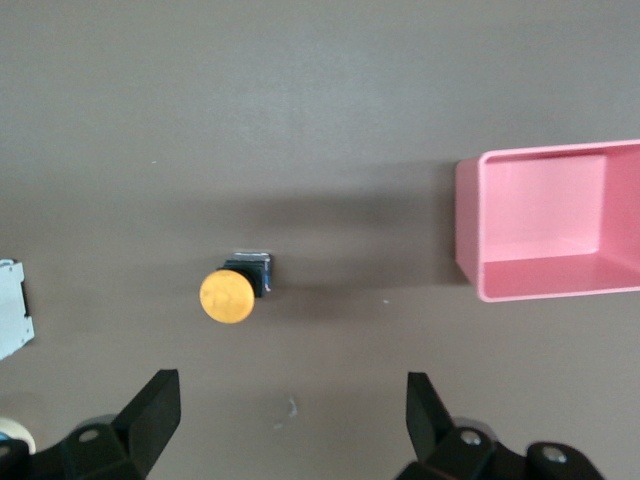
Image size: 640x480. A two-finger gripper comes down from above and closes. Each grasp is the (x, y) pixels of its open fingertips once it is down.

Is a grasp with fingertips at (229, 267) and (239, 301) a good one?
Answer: No

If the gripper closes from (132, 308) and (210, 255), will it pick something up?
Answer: No

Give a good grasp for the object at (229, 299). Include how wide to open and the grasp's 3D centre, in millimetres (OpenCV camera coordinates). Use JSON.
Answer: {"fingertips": [[200, 263], [268, 304]], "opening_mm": 60, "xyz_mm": [-67, 33, 296]}

